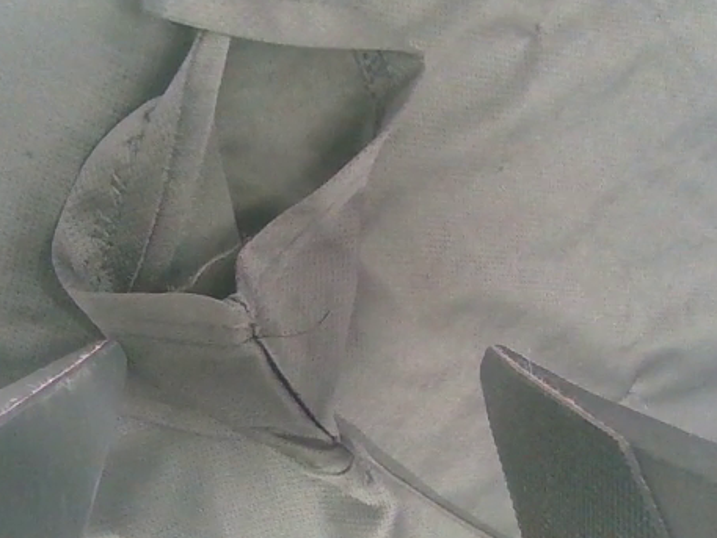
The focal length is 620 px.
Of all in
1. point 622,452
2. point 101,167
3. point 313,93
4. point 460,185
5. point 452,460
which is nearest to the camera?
point 622,452

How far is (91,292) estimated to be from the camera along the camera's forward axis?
14.0 centimetres

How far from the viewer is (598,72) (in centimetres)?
19.3

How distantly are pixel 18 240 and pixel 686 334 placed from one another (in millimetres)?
220

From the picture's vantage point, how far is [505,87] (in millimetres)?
184

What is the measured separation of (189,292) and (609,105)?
0.140m

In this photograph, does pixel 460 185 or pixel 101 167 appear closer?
pixel 101 167

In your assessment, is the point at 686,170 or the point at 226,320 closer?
the point at 226,320

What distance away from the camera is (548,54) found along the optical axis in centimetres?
18.6

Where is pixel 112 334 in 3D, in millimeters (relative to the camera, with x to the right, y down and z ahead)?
(-61, 16, 147)

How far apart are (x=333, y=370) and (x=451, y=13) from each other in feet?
0.340

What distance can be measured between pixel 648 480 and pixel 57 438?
0.097 m

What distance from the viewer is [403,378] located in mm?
194

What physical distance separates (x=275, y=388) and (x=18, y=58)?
10.2cm

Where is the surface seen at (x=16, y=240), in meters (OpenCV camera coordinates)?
(-0.086, -0.007, 0.148)

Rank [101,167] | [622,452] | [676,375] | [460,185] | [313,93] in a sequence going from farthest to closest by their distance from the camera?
[676,375], [460,185], [313,93], [101,167], [622,452]

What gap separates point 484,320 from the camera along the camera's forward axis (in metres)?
0.199

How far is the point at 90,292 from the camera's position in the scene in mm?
140

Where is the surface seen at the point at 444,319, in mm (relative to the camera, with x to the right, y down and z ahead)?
(26, 16, 194)

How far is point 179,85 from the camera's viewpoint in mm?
144

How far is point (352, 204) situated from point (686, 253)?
128 mm

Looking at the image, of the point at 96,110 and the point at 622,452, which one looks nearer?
the point at 622,452

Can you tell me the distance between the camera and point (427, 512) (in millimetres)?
209
